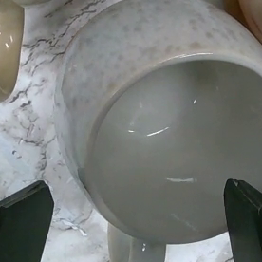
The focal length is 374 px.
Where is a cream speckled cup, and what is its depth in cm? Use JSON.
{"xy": [175, 122], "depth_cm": 19.6}
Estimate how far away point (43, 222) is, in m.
0.137
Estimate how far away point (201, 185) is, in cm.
17.4
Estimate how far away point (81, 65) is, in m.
0.135
